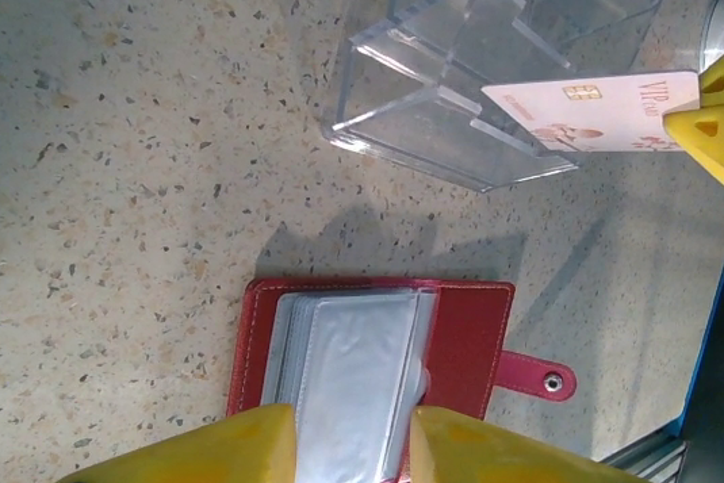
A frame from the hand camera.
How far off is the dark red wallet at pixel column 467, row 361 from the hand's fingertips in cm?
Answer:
18.0
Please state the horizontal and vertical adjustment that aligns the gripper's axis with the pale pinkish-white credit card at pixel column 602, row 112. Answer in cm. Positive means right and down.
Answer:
[8.1, -3.2]
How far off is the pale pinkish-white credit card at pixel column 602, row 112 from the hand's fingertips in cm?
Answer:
13.7
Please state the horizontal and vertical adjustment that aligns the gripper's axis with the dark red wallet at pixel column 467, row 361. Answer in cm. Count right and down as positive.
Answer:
[5.7, 10.0]
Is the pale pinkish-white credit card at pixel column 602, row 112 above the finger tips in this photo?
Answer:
yes
